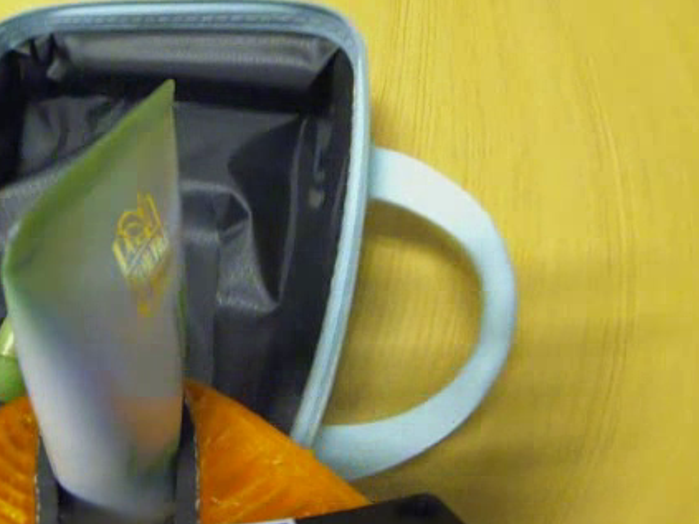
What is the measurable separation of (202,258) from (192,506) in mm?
210

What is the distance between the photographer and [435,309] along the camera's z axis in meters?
0.288

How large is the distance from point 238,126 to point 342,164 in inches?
4.94

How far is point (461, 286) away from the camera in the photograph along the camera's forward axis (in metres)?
0.296

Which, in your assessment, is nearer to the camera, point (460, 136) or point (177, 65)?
point (177, 65)

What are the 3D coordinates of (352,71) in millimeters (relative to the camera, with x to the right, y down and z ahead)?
(6, -101, 244)

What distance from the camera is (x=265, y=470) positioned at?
11.0 centimetres

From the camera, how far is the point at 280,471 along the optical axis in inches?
4.34

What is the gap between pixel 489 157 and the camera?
0.338 metres

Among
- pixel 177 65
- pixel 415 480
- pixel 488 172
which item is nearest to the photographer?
pixel 415 480

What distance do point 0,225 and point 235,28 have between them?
20.7 centimetres

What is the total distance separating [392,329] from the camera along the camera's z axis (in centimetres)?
28.1

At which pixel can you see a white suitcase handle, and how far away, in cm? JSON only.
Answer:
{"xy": [458, 295], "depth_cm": 29.4}

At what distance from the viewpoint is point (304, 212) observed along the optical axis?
0.297 meters

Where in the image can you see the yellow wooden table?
(623, 129)

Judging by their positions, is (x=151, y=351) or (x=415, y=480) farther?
(x=415, y=480)

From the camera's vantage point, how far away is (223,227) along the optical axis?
29.6 cm

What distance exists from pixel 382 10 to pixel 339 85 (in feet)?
0.579

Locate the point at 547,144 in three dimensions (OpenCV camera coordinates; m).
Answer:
(0.145, -0.079, 0.348)
